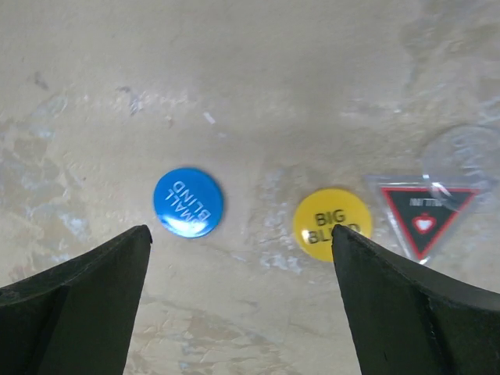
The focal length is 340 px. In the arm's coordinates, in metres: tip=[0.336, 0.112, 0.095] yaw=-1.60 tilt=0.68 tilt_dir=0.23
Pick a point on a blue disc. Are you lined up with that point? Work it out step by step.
Blue disc: at (187, 191)
Spot straight below the gripper: (265, 211)
Error right in the image: about -0.052 m
Error up in the image: about 0.013 m
Image right, in the arm's axes = (cos(yaw), sin(yaw)) = (cos(-1.60), sin(-1.60)) = (-0.029, -1.000)
Image up, in the arm's axes = (-sin(yaw), cos(yaw)) = (1.000, -0.029)
Move = error right * image right + error up * image up = -0.052 * (-0.029, -1.000) + 0.013 * (1.000, -0.029) = (0.015, 0.052) m
Goal = tip + move = (0.336, 0.112) + (0.015, 0.052) = (0.351, 0.164) m
Length of the move = sqrt(0.015^2 + 0.052^2) = 0.054 m
Lined up (within 0.02 m)? 0.054 >= 0.02, so no
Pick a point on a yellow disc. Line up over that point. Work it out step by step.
Yellow disc: at (332, 206)
Spot straight below the gripper: (265, 211)
Error right in the image: about 0.044 m
Error up in the image: about 0.007 m
Image right, in the arm's axes = (cos(yaw), sin(yaw)) = (cos(-1.60), sin(-1.60)) = (-0.029, -1.000)
Image up, in the arm's axes = (-sin(yaw), cos(yaw)) = (1.000, -0.029)
Move = error right * image right + error up * image up = 0.044 * (-0.029, -1.000) + 0.007 * (1.000, -0.029) = (0.006, -0.044) m
Goal = tip + move = (0.336, 0.112) + (0.006, -0.044) = (0.342, 0.068) m
Length of the move = sqrt(0.006^2 + (-0.044)^2) = 0.044 m
Lined up to begin with (within 0.02 m)? 0.044 >= 0.02, so no
